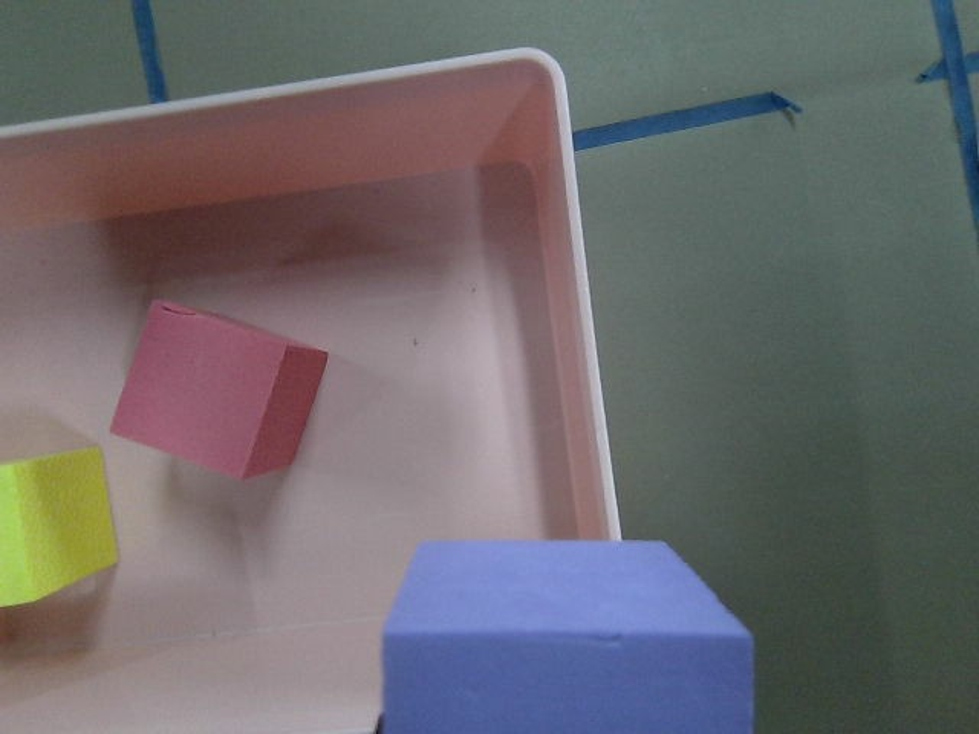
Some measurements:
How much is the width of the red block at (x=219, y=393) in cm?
about 8.1 centimeters
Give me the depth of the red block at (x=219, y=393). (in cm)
about 30.0 centimeters
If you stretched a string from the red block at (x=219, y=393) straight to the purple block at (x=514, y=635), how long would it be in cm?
about 23.6 centimeters
